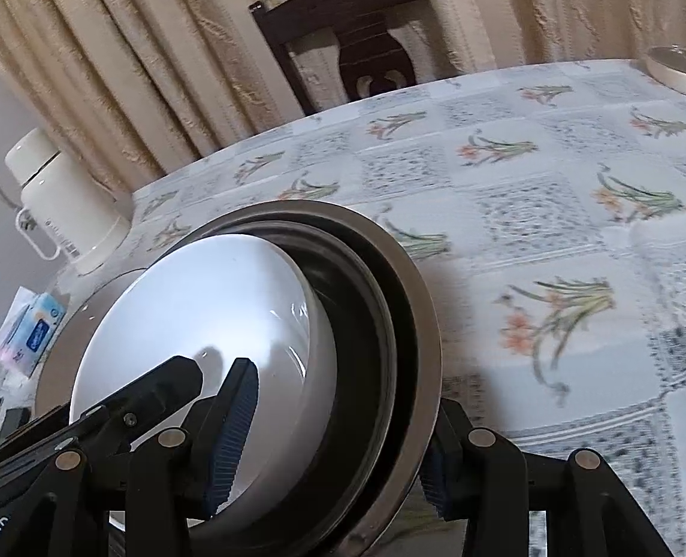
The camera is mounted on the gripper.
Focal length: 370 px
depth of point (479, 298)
about 216 millimeters
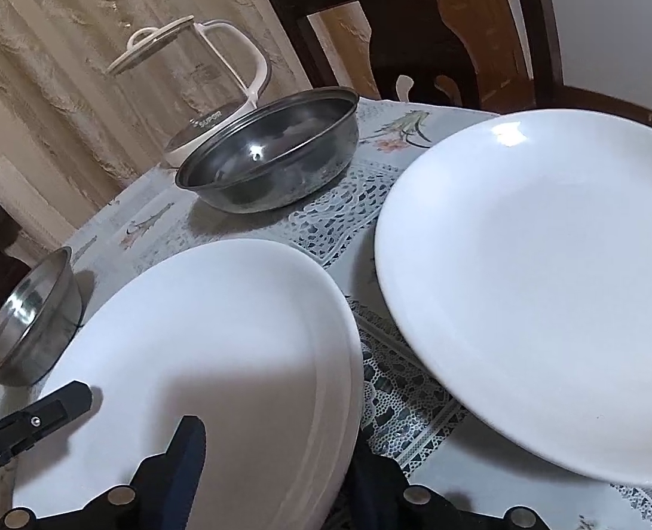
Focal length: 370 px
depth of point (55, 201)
about 563 millimeters
